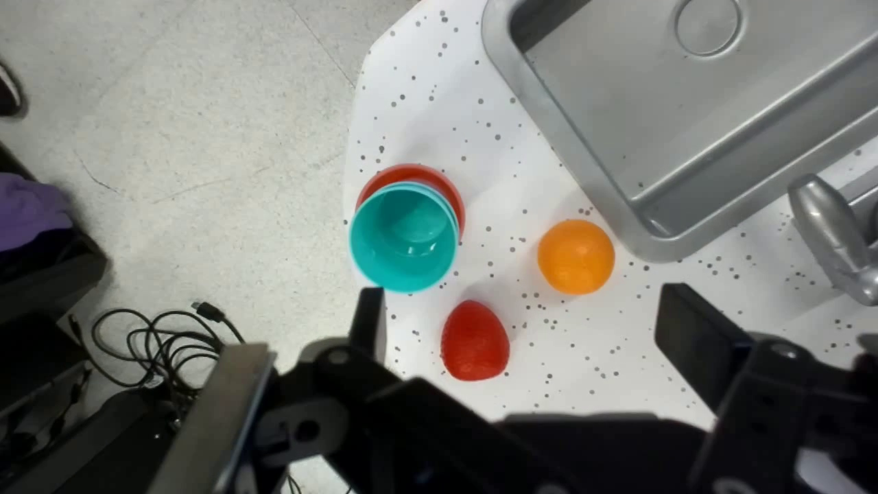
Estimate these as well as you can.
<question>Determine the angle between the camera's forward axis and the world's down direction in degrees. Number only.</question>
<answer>17</answer>
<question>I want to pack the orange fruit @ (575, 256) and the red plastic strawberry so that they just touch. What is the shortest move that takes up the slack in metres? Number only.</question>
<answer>0.04</answer>
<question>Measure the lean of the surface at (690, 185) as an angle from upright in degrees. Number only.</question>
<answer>11</answer>
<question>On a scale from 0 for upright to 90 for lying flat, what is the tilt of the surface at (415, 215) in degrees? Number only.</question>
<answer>78</answer>
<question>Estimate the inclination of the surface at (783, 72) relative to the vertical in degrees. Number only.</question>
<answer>84</answer>
